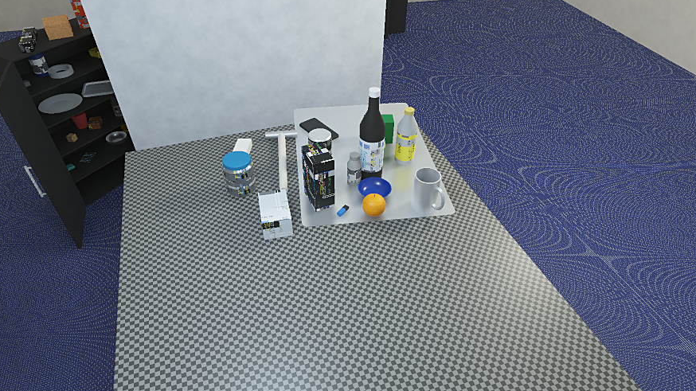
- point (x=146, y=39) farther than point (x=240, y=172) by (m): 0.24
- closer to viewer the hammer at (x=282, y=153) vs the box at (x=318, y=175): box
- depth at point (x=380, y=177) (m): 1.38
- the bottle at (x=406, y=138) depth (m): 1.41
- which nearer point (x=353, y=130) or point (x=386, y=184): point (x=386, y=184)
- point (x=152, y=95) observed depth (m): 1.66
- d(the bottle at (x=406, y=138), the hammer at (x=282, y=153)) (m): 0.41
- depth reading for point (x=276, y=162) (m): 1.48
